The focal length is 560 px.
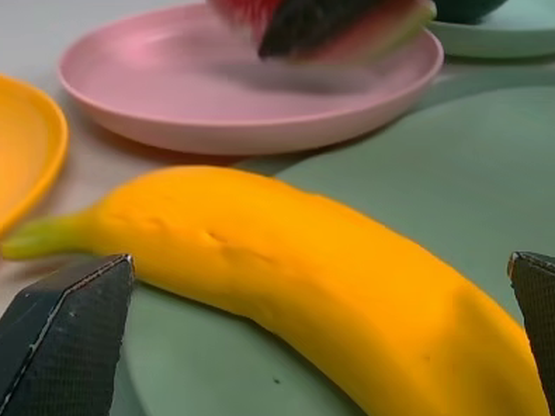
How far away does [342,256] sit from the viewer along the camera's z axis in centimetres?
14.0

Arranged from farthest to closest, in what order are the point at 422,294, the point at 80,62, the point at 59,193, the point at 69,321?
the point at 80,62, the point at 59,193, the point at 422,294, the point at 69,321

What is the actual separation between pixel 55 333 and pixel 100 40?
288 mm

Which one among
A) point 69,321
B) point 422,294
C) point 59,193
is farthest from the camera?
point 59,193

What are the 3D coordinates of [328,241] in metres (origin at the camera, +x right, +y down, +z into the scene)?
(0.013, 0.009, 0.145)

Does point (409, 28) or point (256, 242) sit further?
point (409, 28)

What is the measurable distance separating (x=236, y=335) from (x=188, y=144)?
0.338 feet

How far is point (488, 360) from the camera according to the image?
0.381 feet

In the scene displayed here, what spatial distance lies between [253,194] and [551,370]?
0.309 feet

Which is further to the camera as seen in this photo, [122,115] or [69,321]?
[122,115]

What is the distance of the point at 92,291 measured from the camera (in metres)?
0.082

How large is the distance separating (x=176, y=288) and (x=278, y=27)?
15.2 cm

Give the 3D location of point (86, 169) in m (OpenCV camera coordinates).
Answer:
(-0.084, -0.017, 0.244)

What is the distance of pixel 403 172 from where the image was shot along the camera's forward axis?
242 millimetres

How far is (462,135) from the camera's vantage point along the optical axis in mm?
269

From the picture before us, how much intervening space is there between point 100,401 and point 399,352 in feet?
0.212

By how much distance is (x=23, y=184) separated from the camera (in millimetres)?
225

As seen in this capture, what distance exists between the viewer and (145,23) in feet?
1.133

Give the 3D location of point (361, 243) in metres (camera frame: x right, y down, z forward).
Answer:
(0.022, 0.009, 0.145)

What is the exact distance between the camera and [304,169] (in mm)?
237

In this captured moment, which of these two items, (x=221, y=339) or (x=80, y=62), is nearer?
(x=221, y=339)

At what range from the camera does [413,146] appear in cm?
25.9
